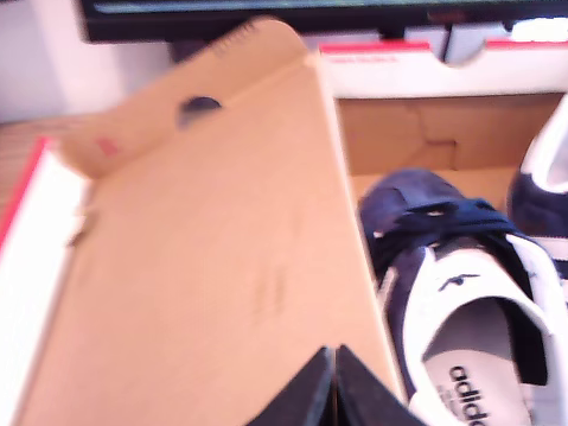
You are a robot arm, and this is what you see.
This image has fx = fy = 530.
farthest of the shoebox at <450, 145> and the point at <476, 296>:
The shoebox at <450, 145>.
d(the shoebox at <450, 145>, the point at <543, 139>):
8.5 cm.
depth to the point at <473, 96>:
40.8 cm.
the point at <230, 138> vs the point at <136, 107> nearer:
The point at <230, 138>.
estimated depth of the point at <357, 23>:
42.2 cm.
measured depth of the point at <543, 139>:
36.0 cm.
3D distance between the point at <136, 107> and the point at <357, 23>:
18.2 cm.
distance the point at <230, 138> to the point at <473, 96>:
18.8 cm.
